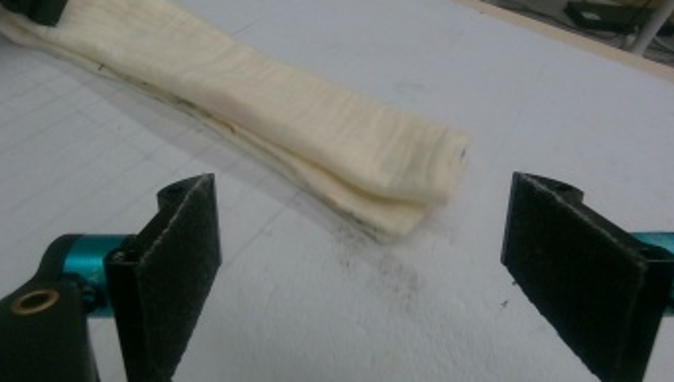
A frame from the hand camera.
### Which is farther out, the spot at pixel x=471, y=103 or the spot at pixel x=113, y=249?
1. the spot at pixel x=471, y=103
2. the spot at pixel x=113, y=249
1

### Give me the range from the camera to the spot at pixel x=531, y=105.
1. 50.7 centimeters
2. 29.9 centimeters
2

### The spot at pixel x=588, y=262 or the spot at pixel x=332, y=225: which one is nearer the camera?
1. the spot at pixel x=588, y=262
2. the spot at pixel x=332, y=225
1

